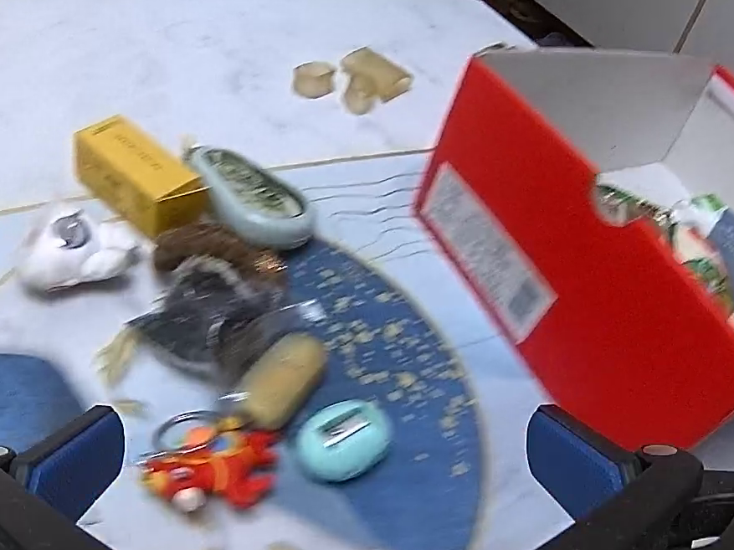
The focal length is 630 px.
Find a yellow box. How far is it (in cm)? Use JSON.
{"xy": [125, 170], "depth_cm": 30.5}
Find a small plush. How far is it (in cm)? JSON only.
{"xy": [70, 249], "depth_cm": 27.4}
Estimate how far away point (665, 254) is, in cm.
22.6
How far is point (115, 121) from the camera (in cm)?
32.9
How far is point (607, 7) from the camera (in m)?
2.06
